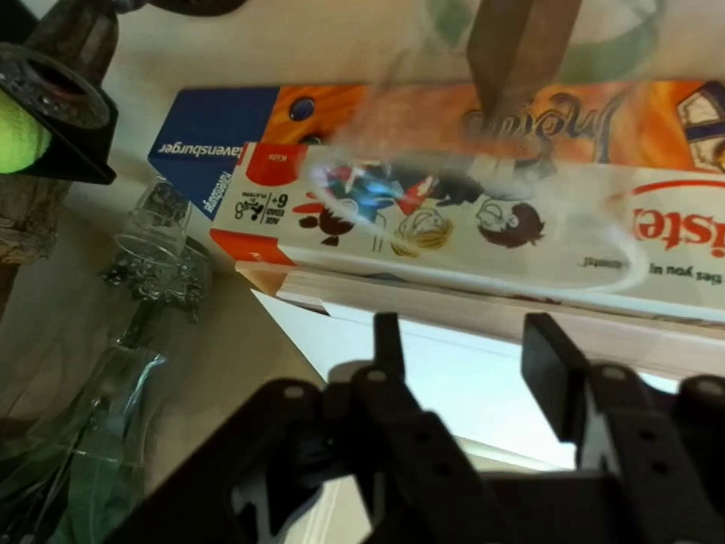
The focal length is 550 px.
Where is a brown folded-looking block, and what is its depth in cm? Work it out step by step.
Location: (510, 84)
Edge pixels: (468, 58), (562, 58)
Apparent span = 562 - 468 = 94 px
Actual span ≈ 3.8 cm
Depth = focal length × actual span / apparent span = 550 × 3.8 / 94 = 22.2 cm
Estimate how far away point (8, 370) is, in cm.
49.3
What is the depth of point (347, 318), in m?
0.242
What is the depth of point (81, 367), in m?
0.523
